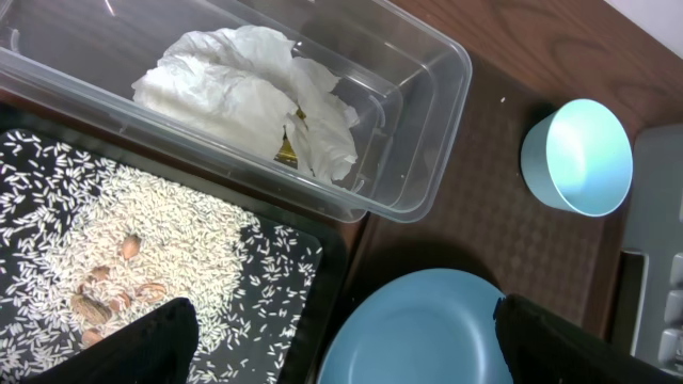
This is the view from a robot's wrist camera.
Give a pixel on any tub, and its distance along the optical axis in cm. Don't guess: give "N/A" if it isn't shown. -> (x=428, y=117), 27 centimeters
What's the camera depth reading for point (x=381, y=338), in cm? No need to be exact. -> 30 centimeters
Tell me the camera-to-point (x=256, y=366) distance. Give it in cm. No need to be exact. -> 28 centimeters
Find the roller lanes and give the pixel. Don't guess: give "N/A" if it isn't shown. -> N/A
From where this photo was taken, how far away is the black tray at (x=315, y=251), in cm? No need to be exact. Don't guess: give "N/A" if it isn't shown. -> 30 centimeters
